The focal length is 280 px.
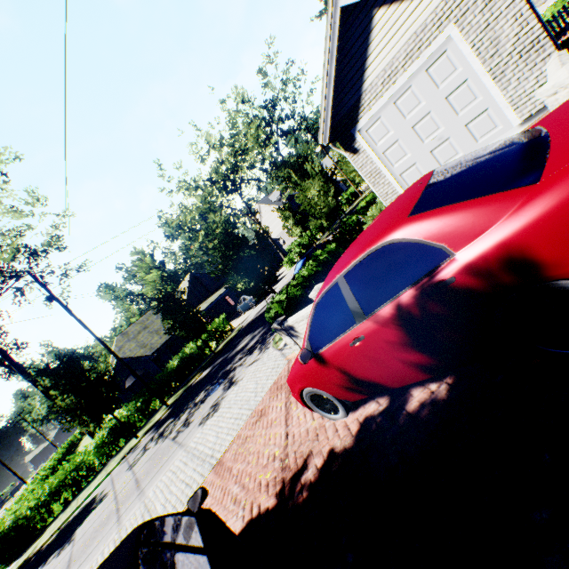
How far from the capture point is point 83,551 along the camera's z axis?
9523mm

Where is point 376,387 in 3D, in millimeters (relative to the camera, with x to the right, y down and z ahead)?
(1074, 1198, 3320)

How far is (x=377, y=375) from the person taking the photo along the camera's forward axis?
3139mm

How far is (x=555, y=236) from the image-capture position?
1.65 m

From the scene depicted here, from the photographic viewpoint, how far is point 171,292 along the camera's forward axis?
70.5 feet

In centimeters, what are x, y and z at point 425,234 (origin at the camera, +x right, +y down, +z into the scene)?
(109, -39, 219)

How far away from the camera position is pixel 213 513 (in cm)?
346

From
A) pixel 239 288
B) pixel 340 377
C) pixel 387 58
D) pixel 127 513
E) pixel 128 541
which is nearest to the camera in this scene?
pixel 128 541

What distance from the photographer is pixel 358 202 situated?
3800 cm

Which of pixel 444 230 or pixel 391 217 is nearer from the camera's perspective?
pixel 444 230

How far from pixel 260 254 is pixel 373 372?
11183mm

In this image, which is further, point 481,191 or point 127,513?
point 127,513

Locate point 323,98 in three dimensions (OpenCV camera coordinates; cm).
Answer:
(121, -585, 893)

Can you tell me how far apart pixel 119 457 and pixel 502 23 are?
2444 centimetres

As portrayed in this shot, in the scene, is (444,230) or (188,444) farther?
(188,444)

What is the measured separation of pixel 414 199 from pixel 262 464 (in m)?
5.19

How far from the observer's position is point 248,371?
12.5 meters

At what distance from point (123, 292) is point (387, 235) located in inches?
3545

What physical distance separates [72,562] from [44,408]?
292ft

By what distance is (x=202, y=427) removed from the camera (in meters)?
10.9

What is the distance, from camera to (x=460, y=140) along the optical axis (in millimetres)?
8227

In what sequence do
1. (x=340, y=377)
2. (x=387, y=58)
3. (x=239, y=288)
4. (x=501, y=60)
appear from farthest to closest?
(x=239, y=288) > (x=387, y=58) > (x=501, y=60) > (x=340, y=377)

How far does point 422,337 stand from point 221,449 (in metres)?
7.77
